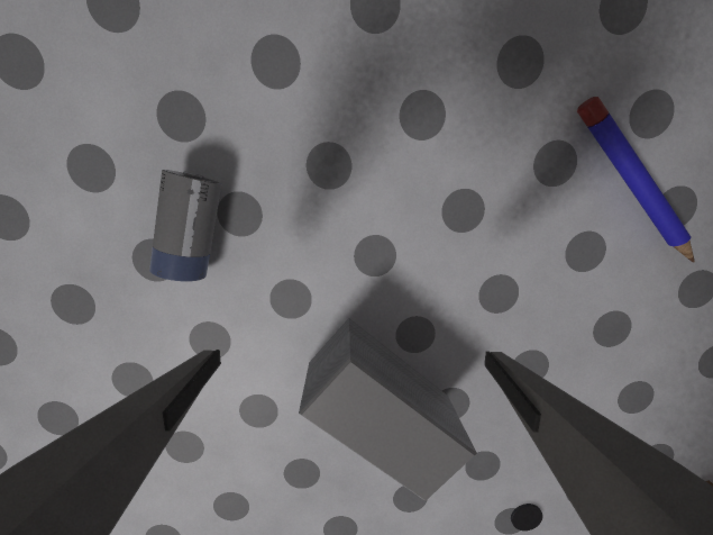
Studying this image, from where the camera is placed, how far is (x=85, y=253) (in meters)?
0.176

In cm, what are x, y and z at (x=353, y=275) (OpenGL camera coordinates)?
(-0.2, -0.5, -18.4)

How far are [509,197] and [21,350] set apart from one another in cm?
29.3

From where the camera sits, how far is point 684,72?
0.543 feet

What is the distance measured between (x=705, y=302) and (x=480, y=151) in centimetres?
17.2

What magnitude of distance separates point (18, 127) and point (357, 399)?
21.4cm

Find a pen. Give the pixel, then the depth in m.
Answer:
(636, 174), 0.167 m

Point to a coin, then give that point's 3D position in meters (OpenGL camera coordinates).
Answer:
[527, 517], at (0.121, -0.177, -0.228)

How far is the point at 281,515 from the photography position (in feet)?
0.728

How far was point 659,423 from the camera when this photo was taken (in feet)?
0.707

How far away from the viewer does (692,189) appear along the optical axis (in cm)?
18.0

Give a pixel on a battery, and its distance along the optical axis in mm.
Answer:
(184, 226), 150 mm

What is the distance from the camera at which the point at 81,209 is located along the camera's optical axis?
0.560 ft

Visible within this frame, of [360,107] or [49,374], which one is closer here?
[360,107]

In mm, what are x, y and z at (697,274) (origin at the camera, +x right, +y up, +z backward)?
(205, -4, -192)

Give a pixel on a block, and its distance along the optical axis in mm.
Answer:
(384, 411), 150 mm

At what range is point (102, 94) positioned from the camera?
0.158 meters

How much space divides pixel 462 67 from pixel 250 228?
5.40 inches

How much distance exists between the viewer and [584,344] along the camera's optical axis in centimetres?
20.0

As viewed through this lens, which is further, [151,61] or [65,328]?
[65,328]
